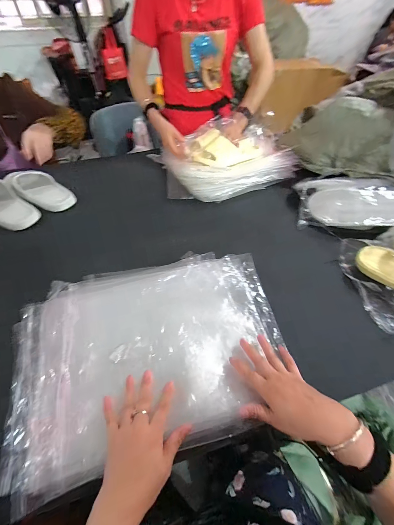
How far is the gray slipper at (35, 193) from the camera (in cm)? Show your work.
Edges: (14, 172), (69, 209)
True span across the view: about 21.1 cm
Span in the image = sqrt((69 - 14)^2 + (209 - 172)^2) = 66 px
Focal length: about 240 px
Depth = focal length * true span / span in the image = 240 * 21.1 / 66 = 76.7 cm
